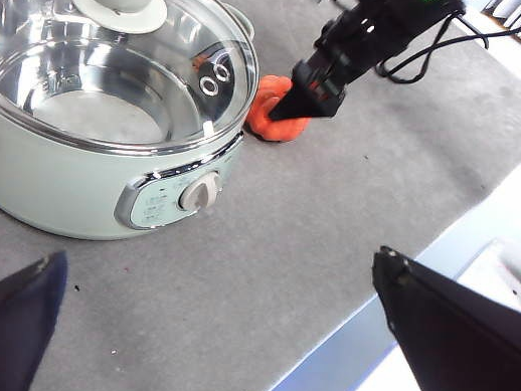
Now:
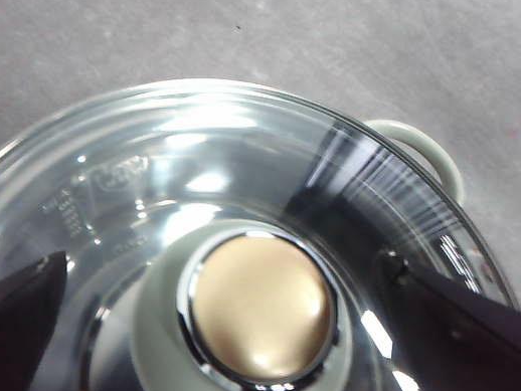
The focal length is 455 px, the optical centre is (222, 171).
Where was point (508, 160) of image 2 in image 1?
hidden
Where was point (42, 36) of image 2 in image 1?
out of view
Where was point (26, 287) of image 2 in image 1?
on the gripper
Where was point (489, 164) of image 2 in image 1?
hidden
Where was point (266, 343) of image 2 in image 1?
out of view
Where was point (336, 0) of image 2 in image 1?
out of view
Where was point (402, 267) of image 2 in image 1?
on the gripper
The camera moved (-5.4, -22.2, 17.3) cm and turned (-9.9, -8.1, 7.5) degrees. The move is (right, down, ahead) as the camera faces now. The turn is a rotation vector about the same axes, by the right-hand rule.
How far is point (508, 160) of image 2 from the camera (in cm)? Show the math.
Match in image 1: hidden, so can't triangulate
Depth ~ 40.9 cm
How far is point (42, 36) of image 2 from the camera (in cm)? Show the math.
Match in image 1: out of view, so can't triangulate
Depth ~ 40.3 cm
